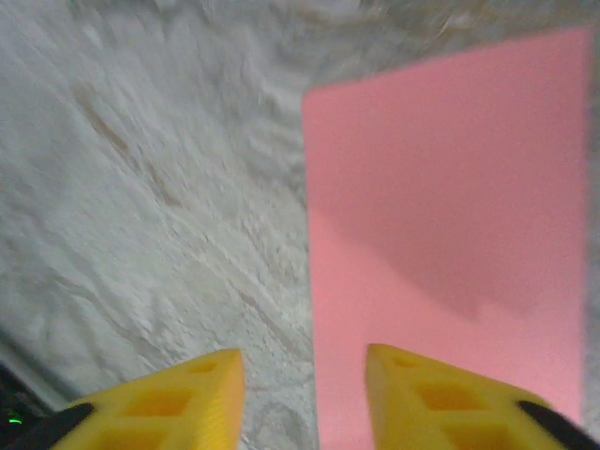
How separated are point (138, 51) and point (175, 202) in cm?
8.8

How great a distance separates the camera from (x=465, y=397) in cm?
7.0

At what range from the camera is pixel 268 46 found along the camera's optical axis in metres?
0.16

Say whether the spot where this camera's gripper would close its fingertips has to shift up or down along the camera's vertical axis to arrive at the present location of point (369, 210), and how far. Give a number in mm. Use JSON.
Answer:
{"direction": "up", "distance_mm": 41}

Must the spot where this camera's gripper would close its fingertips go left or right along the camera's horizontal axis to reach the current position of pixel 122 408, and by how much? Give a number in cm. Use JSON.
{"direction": "left", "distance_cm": 3.3}

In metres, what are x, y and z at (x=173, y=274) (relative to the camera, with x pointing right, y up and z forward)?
(-0.072, -0.028, 0.208)

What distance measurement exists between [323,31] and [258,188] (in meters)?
0.07

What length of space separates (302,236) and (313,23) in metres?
0.09

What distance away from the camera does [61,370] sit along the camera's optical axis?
0.29m

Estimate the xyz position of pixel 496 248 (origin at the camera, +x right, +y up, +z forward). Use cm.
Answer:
(6.5, -0.8, 12.2)

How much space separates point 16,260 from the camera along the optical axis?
31.5 cm

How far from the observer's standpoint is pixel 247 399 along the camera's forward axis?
18.9 cm

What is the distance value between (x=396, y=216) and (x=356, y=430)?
0.311ft

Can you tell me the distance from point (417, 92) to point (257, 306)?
117mm

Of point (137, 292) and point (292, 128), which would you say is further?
point (137, 292)

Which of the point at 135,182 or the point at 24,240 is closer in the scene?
the point at 135,182

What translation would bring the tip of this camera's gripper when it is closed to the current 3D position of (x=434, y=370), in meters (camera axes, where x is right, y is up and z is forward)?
(0.026, 0.006, -0.019)

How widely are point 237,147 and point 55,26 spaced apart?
18.1 centimetres

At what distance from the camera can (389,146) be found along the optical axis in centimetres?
13.6

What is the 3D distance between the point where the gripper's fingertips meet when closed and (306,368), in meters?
0.08

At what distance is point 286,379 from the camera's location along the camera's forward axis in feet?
0.57

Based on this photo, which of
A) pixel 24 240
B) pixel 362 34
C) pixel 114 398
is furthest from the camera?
pixel 24 240

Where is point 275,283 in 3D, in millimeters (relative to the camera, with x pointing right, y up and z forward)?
(-12, -27, 171)

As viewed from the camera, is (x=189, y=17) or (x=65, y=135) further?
(x=65, y=135)

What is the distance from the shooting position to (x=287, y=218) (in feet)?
0.54

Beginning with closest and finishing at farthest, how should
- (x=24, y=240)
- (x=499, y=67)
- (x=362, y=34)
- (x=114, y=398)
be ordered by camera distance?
1. (x=114, y=398)
2. (x=499, y=67)
3. (x=362, y=34)
4. (x=24, y=240)

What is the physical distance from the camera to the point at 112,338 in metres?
0.25
